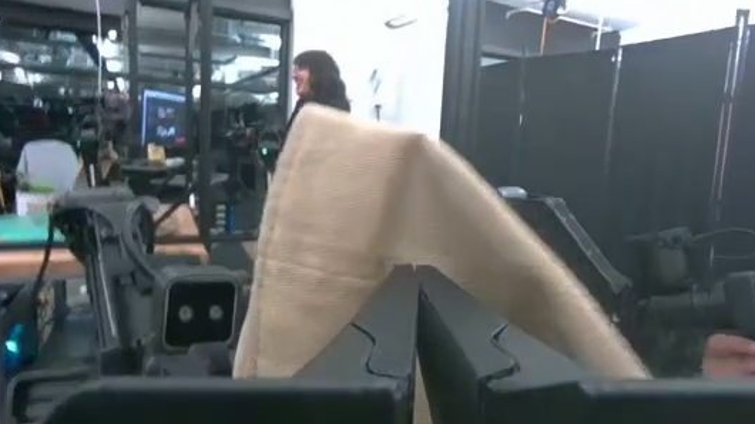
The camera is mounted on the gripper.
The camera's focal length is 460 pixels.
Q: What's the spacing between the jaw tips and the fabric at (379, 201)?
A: 1 inch.
